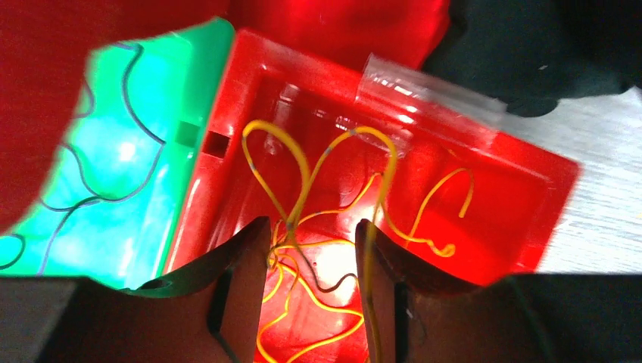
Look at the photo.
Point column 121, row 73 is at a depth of 162 millimeters.
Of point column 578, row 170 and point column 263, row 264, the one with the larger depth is point column 263, row 264.
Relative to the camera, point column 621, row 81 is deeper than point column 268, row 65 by 63 millimeters.
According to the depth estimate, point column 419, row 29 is 162 millimeters from the camera.
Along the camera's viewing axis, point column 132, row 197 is 173 millimeters out.
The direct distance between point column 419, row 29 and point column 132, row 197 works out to 172 millimeters.
